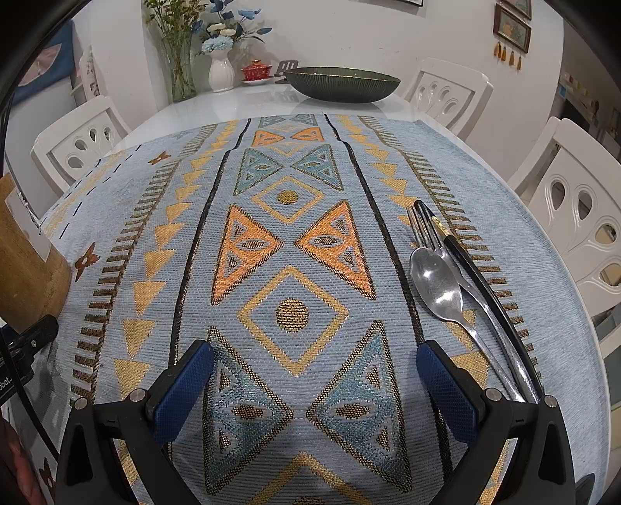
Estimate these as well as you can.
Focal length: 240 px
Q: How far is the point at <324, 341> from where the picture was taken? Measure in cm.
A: 11.2 cm
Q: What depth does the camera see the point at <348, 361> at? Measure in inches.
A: 4.1 in
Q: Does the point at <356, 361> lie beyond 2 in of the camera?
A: yes
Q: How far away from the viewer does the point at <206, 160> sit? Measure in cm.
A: 22.2 cm
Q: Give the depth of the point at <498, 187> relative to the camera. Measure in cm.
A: 20.5 cm
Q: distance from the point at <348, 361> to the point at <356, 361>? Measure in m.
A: 0.004 m
